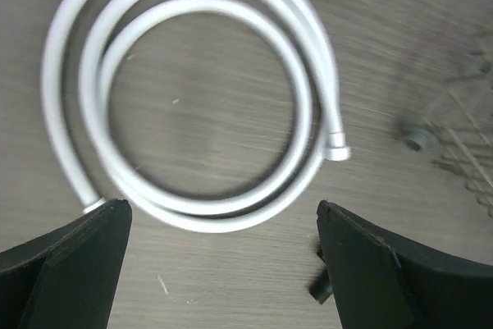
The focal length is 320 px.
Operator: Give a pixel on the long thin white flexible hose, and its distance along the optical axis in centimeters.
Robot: (206,214), 31 cm
